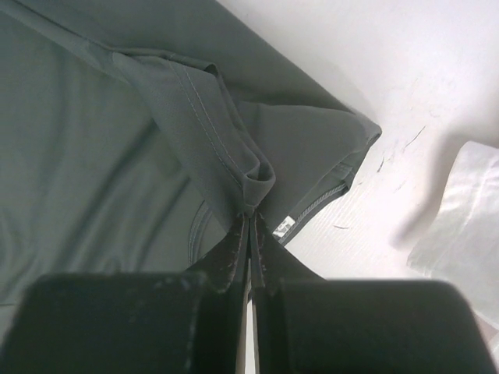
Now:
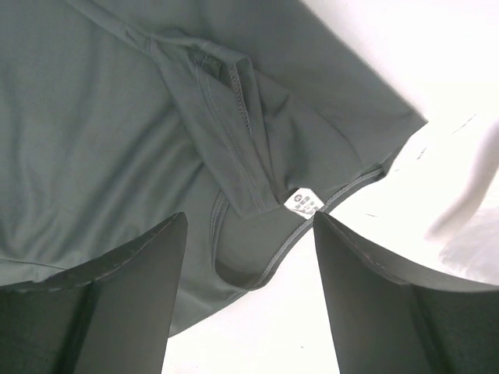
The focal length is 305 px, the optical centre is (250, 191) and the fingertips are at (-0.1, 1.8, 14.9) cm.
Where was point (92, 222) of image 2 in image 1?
[72, 259]
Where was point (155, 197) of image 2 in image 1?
[134, 229]
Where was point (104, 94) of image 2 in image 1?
[77, 128]
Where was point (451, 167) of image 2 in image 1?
[410, 176]
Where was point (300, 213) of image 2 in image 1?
[274, 232]
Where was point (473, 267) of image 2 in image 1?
[437, 269]
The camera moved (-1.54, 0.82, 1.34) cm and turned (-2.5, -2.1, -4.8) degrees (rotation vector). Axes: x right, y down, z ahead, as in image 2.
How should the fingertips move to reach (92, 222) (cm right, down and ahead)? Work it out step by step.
Same point in image 1: (72, 259)
Lens distortion: small
Without the rotation = (72, 259) rotated by (2.5, 2.1, 4.8) degrees = (84, 230)
Parallax in x = 84 - 92 = -8 px, too small to triangulate
Depth: about 26.6 cm
Right of the camera = (x - centre x) * depth / focal length = (92 - 250) * 26.6 / 305 = -13.8 cm
Down from the camera = (y - centre y) * depth / focal length = (222 - 191) * 26.6 / 305 = 2.7 cm
Offset = (right, down, depth) - fingertips = (-13.8, 2.7, 26.6) - (-0.1, 1.8, 14.9) = (-13.7, 0.9, 11.7) cm
Between the fingers? no
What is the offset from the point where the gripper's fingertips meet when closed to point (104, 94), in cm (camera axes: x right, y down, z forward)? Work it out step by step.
Same point in image 1: (77, 128)
Lens distortion: small
Without the rotation = (77, 128) rotated by (2.5, 2.1, 4.8) degrees = (96, 102)
Parallax in x = 96 - 104 = -8 px, too small to triangulate
Depth: about 22.8 cm
Right of the camera: about -11.1 cm
Down from the camera: about -7.3 cm
Offset = (right, down, depth) - fingertips = (-11.1, -7.3, 22.8) - (-0.1, 1.8, 14.9) = (-11.0, -9.1, 7.9) cm
Between the fingers? no
